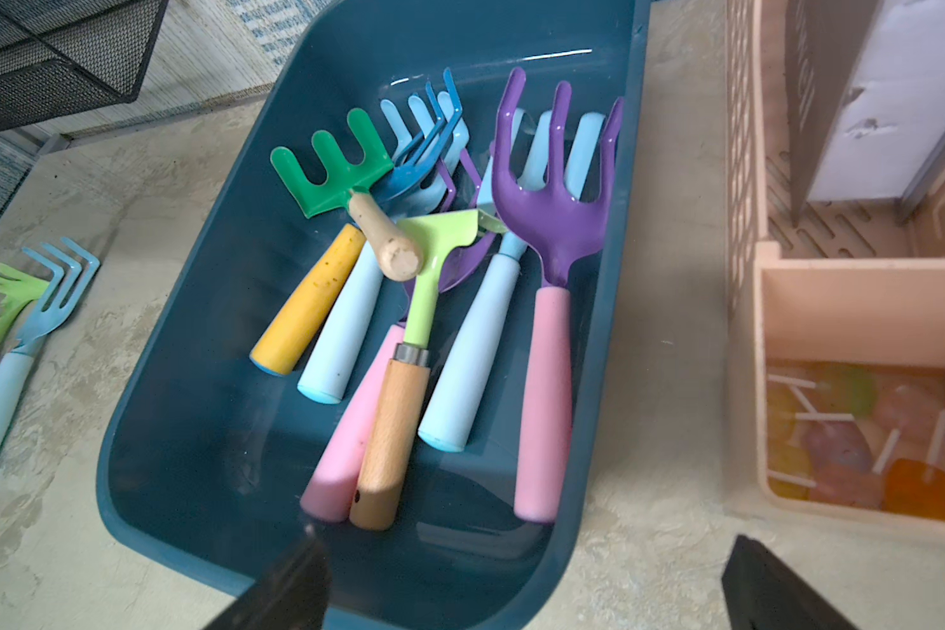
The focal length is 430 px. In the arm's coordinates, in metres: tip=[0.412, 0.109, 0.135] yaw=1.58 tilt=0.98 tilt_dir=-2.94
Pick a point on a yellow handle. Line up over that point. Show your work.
Yellow handle: pixel (301, 315)
Spot straight below the gripper: (602, 577)
Gap right in the picture ~ -0.180 m
Gap up in the picture ~ 0.138 m
Picture right, in the arm's axes = (cos(yaw), sin(yaw)) = (cos(1.58), sin(1.58)) = (-0.009, 1.000)
Picture up, in the arm's axes = (-sin(yaw), cos(yaw)) = (-1.000, -0.009)
Move = gap right * picture right + gap up * picture up = -0.180 * (-0.009, 1.000) + 0.138 * (-1.000, -0.009) = (-0.136, -0.181) m
Target = tip + move = (0.412, 0.109) + (-0.136, -0.181) = (0.276, -0.072) m
Distance to move = sqrt((-0.136)**2 + (-0.181)**2) = 0.226 m
Lined up to begin with (within 0.02 m)? 0.226 >= 0.02, so no
